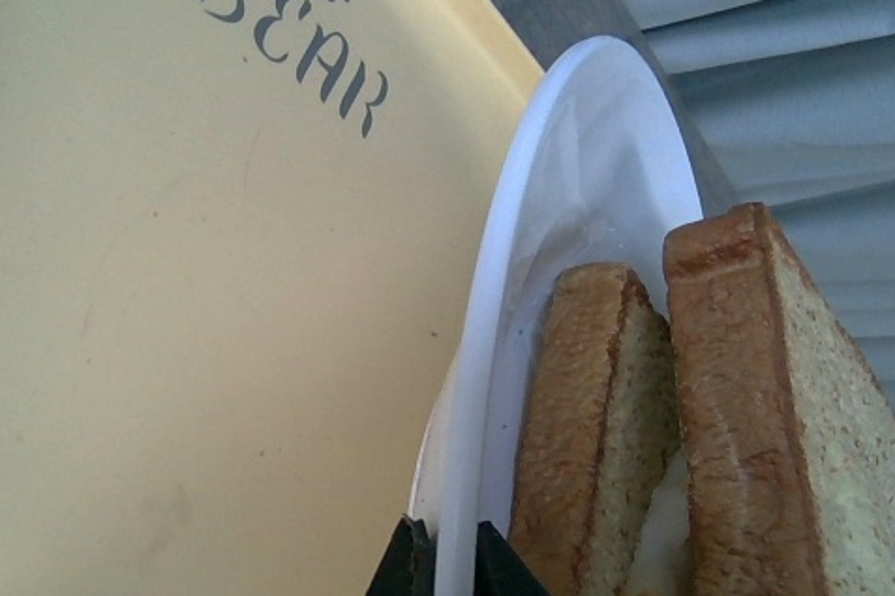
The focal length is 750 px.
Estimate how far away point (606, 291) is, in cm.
14.1
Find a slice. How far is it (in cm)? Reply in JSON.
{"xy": [603, 433], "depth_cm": 12.7}
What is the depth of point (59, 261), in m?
0.134
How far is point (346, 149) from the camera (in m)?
0.201
